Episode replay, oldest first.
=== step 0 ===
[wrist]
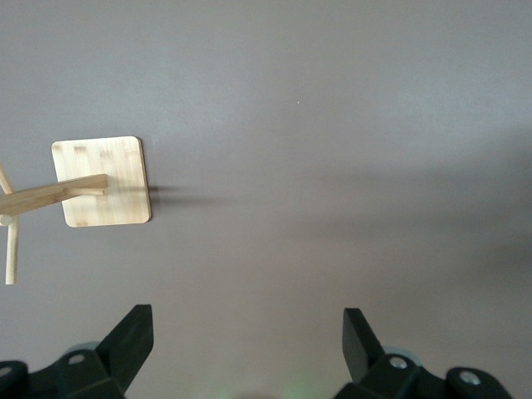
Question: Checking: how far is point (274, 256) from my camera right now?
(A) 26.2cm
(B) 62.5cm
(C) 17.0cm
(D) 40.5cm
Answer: B

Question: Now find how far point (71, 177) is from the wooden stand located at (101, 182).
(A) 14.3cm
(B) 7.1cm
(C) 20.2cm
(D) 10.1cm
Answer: B

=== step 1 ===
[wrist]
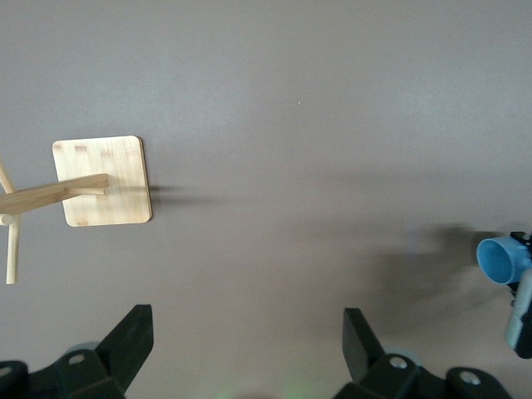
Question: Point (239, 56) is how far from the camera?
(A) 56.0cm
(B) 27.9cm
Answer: A

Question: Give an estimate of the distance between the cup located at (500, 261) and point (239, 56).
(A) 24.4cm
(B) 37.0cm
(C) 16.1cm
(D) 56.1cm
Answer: D

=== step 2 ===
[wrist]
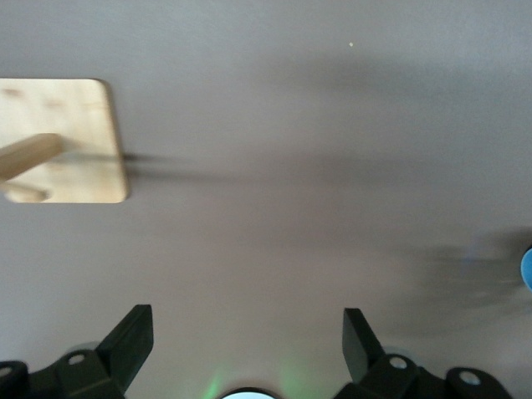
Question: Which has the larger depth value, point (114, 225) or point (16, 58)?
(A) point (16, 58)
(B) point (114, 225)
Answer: B

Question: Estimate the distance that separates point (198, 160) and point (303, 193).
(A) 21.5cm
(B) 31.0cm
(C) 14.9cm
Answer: C

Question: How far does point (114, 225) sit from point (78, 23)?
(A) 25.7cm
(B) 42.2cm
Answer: A

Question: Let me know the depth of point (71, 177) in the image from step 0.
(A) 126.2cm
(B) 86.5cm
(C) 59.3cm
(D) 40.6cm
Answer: C

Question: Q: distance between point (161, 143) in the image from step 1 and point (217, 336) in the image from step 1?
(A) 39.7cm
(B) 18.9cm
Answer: A

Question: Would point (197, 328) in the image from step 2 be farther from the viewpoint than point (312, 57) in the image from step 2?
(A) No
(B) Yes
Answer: B

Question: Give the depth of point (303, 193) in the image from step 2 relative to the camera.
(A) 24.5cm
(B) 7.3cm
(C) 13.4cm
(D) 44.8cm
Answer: D

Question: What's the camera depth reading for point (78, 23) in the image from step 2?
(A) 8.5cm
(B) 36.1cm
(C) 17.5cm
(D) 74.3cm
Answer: B

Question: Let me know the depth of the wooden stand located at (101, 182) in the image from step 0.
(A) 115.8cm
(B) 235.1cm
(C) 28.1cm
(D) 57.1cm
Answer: D

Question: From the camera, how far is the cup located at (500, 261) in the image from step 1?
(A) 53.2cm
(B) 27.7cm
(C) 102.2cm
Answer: A

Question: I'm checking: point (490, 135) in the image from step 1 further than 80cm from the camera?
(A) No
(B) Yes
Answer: A

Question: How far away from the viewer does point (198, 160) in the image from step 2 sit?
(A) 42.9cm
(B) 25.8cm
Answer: A

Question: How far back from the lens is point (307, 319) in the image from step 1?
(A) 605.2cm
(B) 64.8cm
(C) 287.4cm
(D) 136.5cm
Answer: B

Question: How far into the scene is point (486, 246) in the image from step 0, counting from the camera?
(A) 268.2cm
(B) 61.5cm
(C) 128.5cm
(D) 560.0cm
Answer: B

